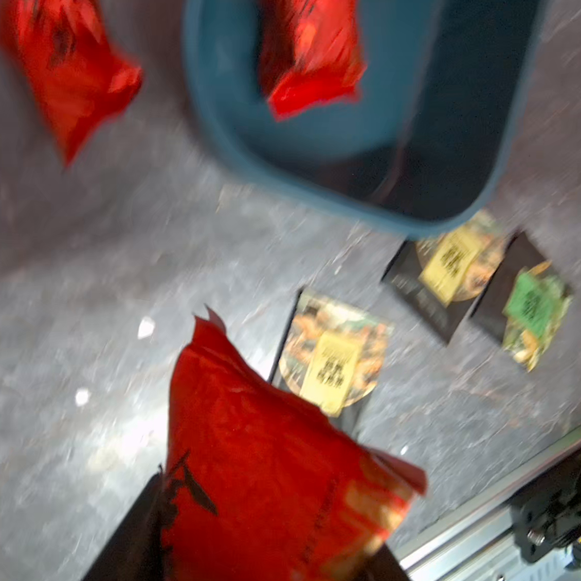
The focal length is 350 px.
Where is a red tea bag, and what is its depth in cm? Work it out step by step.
Pixel: (311, 64)
Endpoints: (260, 52), (361, 52)
Size in the image = 361 − 260 = 101 px
Real size ≈ 5.1 cm
Distance from the camera = focal length × real size ÷ size in the image = 350 × 5.1 ÷ 101 = 17.7 cm
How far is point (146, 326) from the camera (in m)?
0.196
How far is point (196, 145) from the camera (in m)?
0.190
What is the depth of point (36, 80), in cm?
13.2
